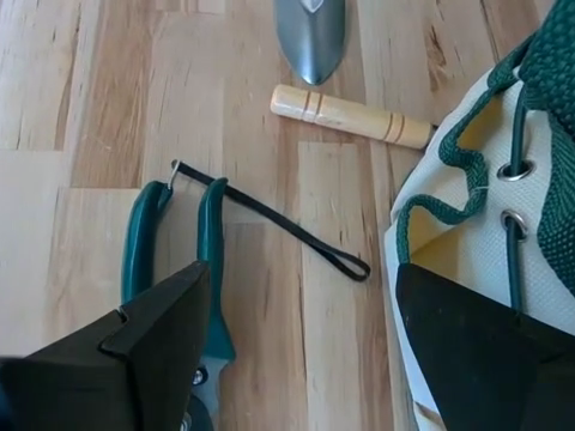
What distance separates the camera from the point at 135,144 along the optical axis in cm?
21.7

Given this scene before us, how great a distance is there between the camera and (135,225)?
191 millimetres

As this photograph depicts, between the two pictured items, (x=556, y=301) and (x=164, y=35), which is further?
(x=164, y=35)

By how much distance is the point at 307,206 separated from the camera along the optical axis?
0.222 meters

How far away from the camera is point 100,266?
19.7 cm

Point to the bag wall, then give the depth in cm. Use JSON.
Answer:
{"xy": [484, 241], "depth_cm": 11.6}

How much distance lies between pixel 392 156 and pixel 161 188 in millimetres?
137

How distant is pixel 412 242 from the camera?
12.8 centimetres

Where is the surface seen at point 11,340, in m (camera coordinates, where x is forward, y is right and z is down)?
(0.182, -0.135, 0.061)

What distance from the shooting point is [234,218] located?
0.214m

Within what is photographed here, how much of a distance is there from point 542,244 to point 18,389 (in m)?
0.106

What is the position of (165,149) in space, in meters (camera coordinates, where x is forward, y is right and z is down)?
(0.219, -0.070, -0.038)

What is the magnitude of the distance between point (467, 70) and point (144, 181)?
221mm

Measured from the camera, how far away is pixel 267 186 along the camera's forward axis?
222 mm

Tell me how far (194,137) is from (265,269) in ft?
0.286

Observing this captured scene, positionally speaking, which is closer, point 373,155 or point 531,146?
point 531,146

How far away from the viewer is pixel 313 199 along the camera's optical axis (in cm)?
22.4

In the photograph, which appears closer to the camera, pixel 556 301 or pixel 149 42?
pixel 556 301

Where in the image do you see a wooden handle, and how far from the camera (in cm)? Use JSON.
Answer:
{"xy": [352, 115], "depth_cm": 22.7}
